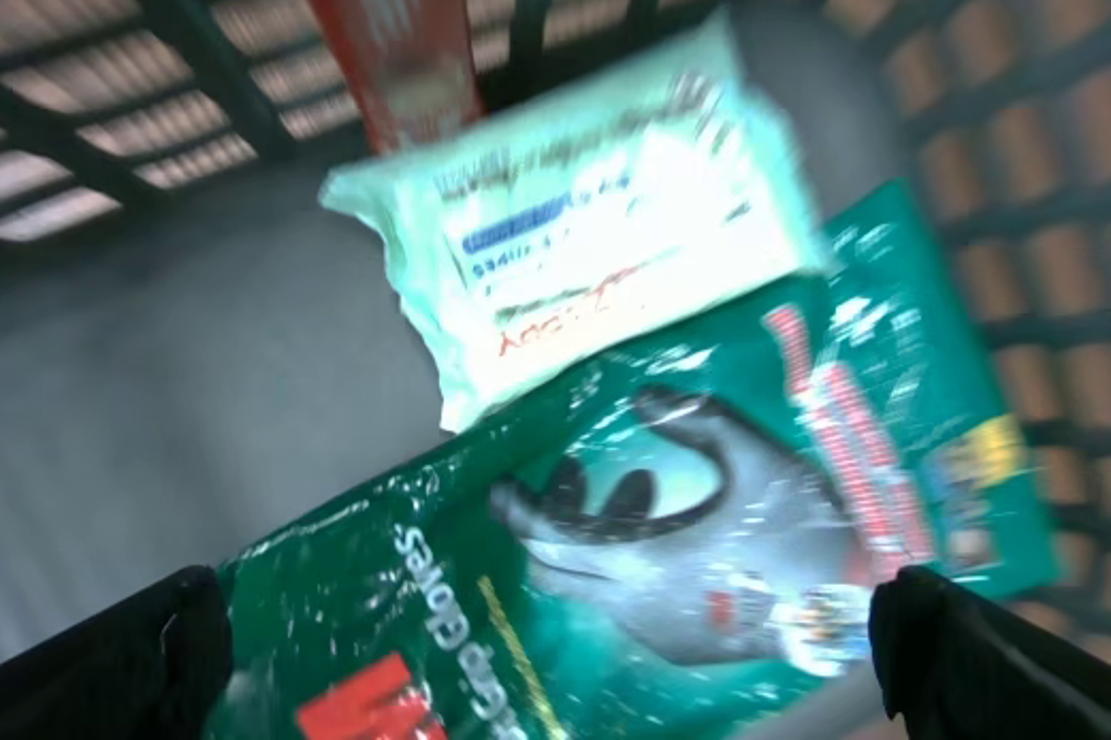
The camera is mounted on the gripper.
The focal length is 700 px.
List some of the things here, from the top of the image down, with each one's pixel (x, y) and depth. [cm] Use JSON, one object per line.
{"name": "white wipes packet", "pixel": [659, 188], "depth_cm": 18.0}
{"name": "green glove package", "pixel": [687, 529], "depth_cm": 19.6}

